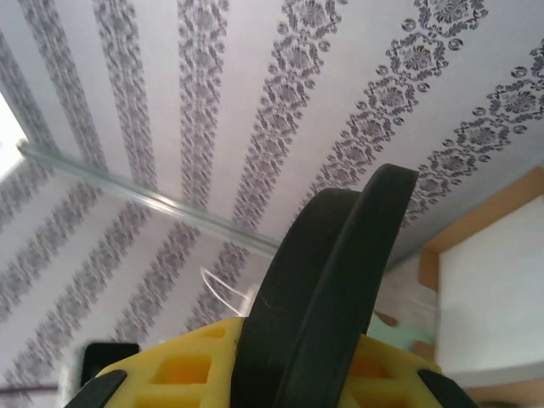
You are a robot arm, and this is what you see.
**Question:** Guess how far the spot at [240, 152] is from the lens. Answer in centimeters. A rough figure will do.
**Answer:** around 64 cm

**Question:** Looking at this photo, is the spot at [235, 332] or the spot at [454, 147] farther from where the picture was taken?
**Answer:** the spot at [454, 147]

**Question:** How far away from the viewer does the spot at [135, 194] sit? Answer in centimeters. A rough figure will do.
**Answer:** around 87 cm

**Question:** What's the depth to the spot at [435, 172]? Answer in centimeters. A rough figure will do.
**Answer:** around 52 cm

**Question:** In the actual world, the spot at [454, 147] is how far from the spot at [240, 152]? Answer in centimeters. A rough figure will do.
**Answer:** around 36 cm

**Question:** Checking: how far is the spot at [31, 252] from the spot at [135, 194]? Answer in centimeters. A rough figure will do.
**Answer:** around 26 cm

